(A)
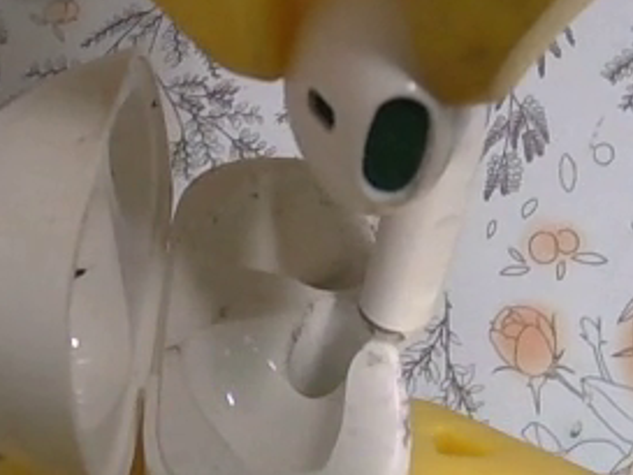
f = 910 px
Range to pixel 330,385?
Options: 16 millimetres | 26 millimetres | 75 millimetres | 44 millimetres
75 millimetres
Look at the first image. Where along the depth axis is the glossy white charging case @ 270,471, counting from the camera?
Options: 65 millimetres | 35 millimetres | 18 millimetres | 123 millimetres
65 millimetres
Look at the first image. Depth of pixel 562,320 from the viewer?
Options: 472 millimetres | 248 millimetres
248 millimetres
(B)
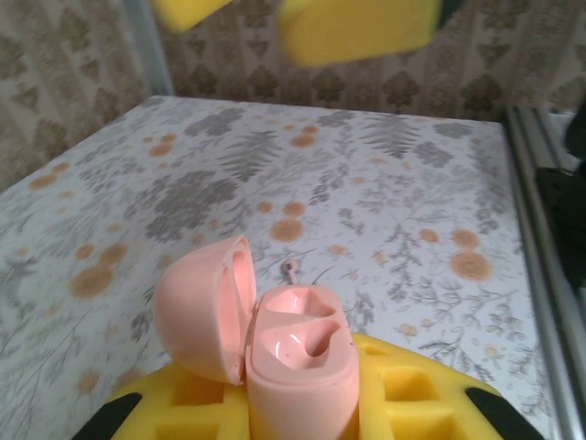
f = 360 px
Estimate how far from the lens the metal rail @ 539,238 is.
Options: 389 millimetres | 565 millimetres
389 millimetres
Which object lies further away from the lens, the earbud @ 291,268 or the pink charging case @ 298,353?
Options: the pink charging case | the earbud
the earbud
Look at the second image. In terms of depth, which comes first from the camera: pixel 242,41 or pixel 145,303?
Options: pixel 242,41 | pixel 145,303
pixel 145,303
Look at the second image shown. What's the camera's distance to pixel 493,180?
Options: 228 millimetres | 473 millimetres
473 millimetres
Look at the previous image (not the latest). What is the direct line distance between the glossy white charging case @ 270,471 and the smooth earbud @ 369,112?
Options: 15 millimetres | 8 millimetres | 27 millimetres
27 millimetres
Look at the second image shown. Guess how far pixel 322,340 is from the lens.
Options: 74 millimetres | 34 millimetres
74 millimetres
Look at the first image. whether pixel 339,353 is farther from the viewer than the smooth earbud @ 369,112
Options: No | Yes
Yes
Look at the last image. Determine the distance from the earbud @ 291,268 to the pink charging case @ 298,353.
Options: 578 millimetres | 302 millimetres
302 millimetres
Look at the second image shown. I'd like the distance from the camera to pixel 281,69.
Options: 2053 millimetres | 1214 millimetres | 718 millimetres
718 millimetres
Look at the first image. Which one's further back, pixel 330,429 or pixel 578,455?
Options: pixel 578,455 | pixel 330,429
pixel 578,455
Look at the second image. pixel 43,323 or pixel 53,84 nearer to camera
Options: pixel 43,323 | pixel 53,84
pixel 43,323
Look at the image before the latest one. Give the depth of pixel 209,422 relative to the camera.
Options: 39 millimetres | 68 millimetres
68 millimetres
